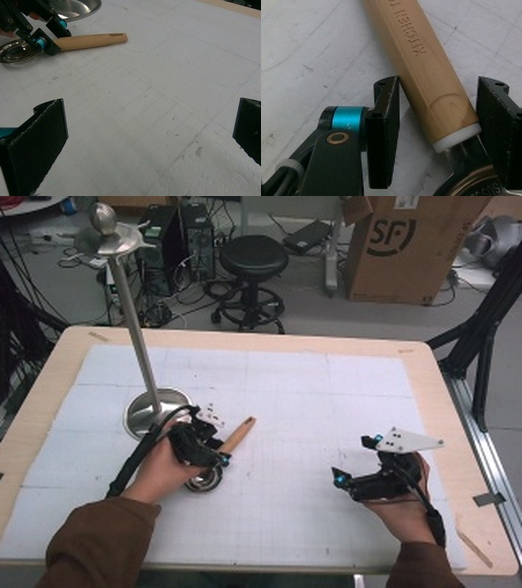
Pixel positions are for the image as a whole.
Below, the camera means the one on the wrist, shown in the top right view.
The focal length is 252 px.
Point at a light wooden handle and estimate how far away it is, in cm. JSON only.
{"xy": [412, 45], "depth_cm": 10.2}
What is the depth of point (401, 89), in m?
0.11
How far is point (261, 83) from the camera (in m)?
0.11
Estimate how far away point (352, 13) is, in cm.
12.5
